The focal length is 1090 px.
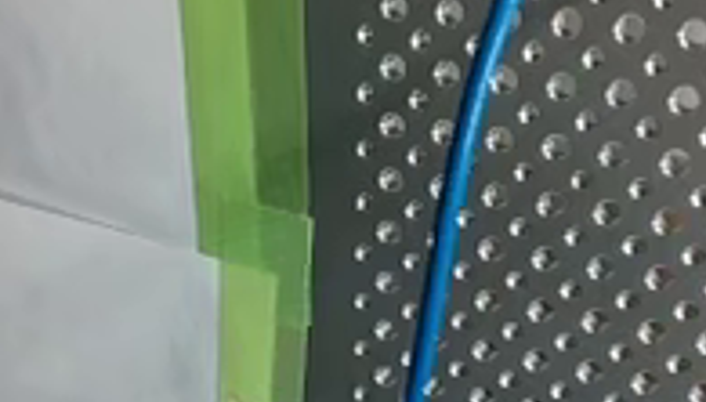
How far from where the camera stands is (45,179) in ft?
1.543

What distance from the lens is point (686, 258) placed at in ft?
1.169

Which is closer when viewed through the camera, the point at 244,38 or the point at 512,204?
the point at 512,204

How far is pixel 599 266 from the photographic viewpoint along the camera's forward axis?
0.373 m

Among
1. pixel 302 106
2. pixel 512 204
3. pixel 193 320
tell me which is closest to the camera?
pixel 512 204

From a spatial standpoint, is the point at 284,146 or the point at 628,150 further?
the point at 284,146

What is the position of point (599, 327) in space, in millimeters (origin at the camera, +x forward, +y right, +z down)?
(377, 87, 44)

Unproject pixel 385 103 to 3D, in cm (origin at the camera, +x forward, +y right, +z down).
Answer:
(38.8, 1.2, -3.4)

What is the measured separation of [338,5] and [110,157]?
123 millimetres

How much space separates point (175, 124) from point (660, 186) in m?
0.186

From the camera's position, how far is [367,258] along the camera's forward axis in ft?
1.342

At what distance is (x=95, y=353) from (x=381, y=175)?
6.90 inches

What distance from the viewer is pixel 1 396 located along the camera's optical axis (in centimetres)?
53.6

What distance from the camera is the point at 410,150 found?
388mm

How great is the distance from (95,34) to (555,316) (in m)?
0.206

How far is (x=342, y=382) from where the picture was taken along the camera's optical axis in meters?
0.431

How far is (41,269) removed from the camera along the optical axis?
1.603 ft
